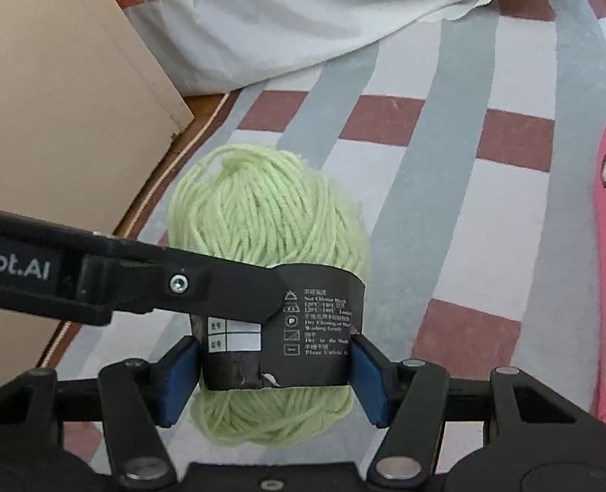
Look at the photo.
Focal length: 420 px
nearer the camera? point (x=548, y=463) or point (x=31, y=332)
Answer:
point (x=548, y=463)
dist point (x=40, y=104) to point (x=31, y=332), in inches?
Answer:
approximately 9.0 inches
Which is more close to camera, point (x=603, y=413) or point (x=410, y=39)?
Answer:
point (x=603, y=413)
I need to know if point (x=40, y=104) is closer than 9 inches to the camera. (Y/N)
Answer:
N
